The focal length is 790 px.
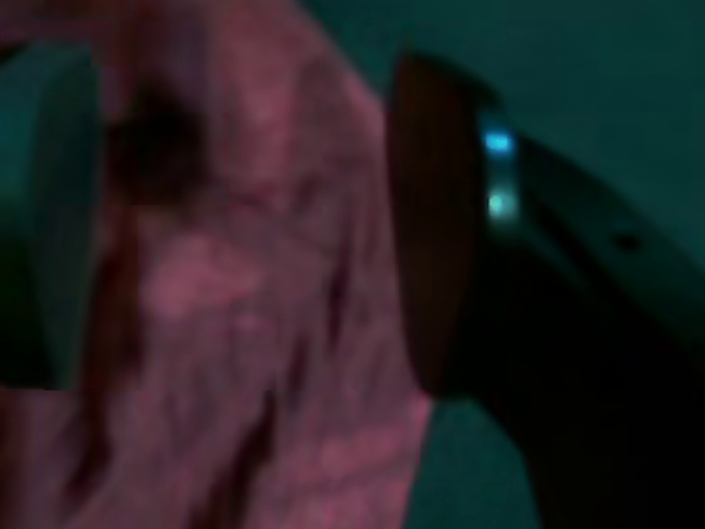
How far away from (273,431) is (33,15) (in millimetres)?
111

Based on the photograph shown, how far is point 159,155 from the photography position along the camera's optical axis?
159mm

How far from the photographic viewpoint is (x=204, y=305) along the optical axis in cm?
17.7

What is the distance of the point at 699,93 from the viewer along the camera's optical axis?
0.197 m

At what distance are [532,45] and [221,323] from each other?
92 mm

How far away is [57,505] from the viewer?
0.185 m

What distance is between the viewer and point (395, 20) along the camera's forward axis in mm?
164

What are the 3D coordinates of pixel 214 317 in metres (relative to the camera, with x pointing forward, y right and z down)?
(0.179, -0.032, 0.012)

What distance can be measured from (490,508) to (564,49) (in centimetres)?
12.3

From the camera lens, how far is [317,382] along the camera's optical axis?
0.638ft

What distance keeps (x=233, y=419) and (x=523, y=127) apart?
95mm

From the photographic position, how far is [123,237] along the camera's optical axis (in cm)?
16.4

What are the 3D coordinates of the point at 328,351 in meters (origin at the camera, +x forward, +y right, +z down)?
(0.192, -0.007, 0.020)

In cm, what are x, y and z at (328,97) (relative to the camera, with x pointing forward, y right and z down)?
(16.5, -0.5, -3.5)

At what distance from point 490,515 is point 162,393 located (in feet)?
0.328

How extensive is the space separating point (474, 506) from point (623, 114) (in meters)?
0.109

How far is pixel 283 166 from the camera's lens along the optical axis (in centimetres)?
16.9

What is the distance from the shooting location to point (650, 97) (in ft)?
0.632
